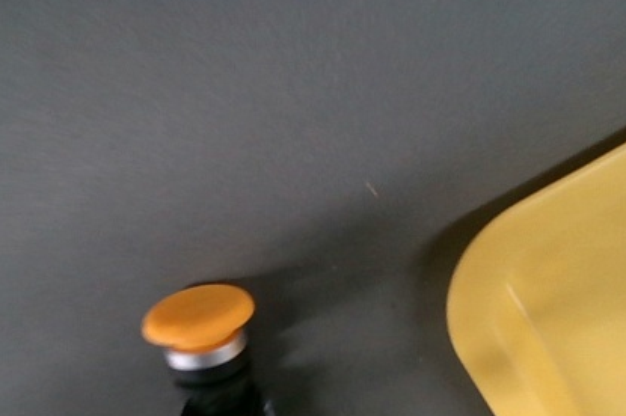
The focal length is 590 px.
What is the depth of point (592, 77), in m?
0.175
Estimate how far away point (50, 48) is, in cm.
19.3
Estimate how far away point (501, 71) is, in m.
0.178
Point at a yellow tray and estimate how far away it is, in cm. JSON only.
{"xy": [579, 300], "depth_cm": 19.7}
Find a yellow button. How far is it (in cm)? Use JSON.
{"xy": [196, 318], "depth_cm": 19.4}
